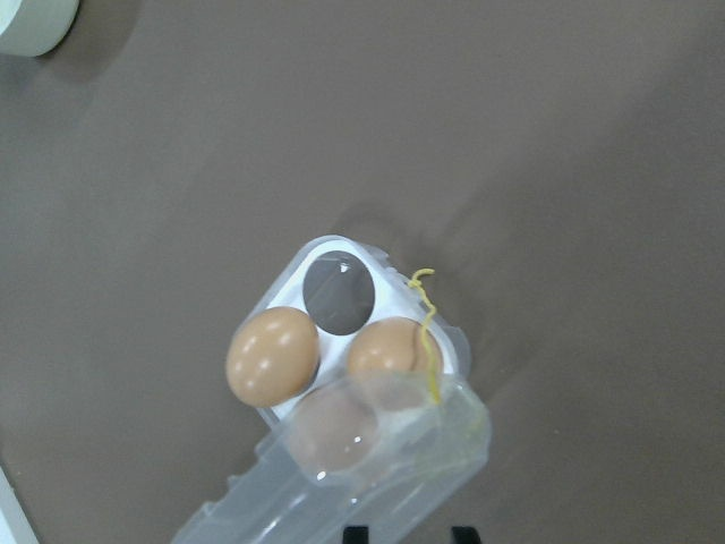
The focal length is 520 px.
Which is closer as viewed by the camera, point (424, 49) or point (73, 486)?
point (424, 49)

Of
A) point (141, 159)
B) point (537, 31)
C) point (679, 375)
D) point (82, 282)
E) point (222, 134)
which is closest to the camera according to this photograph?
point (679, 375)

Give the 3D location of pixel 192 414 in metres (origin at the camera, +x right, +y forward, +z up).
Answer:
(-0.113, 0.343, -0.094)

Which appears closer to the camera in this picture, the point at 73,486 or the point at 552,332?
the point at 552,332

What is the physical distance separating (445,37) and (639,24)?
0.294 feet

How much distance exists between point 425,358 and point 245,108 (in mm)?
200

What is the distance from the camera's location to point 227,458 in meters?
0.330

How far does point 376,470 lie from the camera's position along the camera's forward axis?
198 mm

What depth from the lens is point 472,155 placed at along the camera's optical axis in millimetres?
263

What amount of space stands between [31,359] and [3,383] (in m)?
0.043

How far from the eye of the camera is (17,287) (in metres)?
0.429

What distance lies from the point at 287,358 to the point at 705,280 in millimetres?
184

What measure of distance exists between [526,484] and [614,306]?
0.094 m

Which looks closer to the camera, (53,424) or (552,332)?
(552,332)

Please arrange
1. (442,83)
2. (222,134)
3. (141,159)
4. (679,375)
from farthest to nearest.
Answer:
(141,159) > (222,134) > (442,83) > (679,375)

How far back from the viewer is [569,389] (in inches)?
9.54

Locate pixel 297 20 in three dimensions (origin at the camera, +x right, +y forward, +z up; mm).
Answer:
(-39, 310, 148)

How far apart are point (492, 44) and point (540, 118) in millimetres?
46

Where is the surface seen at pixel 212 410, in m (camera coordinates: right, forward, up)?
(-0.097, 0.336, -0.090)

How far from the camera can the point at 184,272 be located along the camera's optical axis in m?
0.348

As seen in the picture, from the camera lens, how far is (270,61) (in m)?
0.319

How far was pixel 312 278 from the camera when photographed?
272mm

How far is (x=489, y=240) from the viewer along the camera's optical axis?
0.259m
